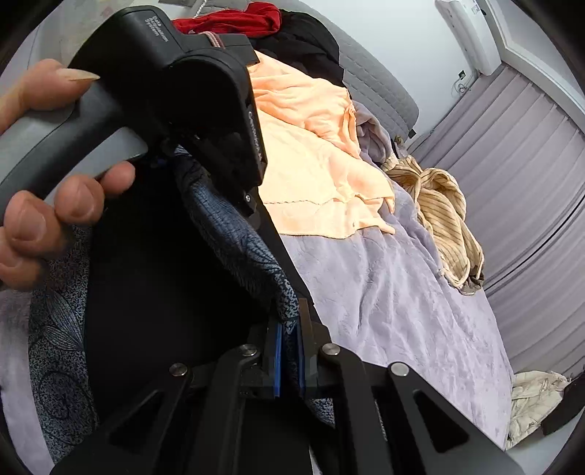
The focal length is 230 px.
From the viewpoint of this photo, the spot at (x=308, y=119) is 51.7 cm away.
Relative to the camera, the spot at (x=145, y=130) sits at a depth of 8.1 cm.
For the spot at (x=437, y=296) versus the spot at (x=355, y=283), closer to the camera is the spot at (x=355, y=283).
The spot at (x=437, y=296) and the spot at (x=145, y=130) are 59.8 cm apart.
Of the spot at (x=391, y=123) and the spot at (x=273, y=170), the one farther from the camera is the spot at (x=391, y=123).
From the viewpoint of this photo, the spot at (x=237, y=91) is 7.5 cm away.
The spot at (x=355, y=283) lies at a distance from the spot at (x=391, y=123) of about 146.5 cm.
